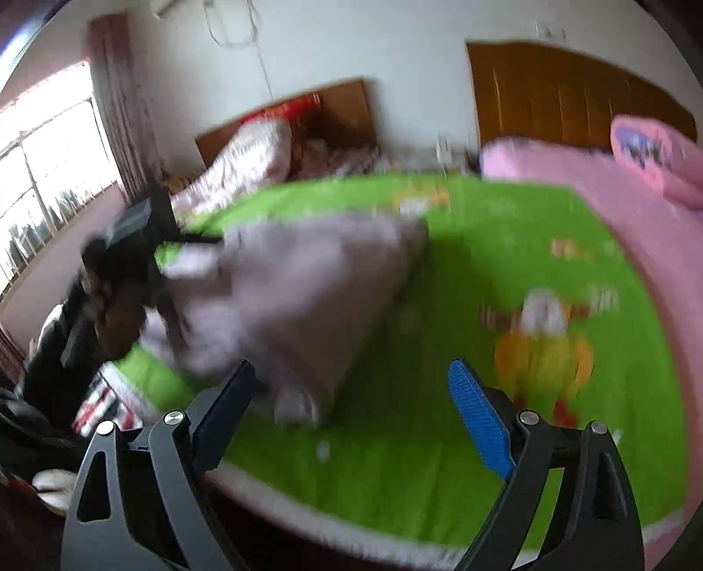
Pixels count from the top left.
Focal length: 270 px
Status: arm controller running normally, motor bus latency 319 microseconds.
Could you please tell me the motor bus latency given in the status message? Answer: 319 microseconds.
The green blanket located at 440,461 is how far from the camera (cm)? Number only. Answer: 15.8
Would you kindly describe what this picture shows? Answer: A blurry wrist-camera view of a bedroom shows a bed with a green cartoon-patterned cover and a crumpled greyish cloth on it, with headboards behind and a window on the left.
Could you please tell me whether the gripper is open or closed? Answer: It is open.
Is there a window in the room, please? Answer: Yes, there is.
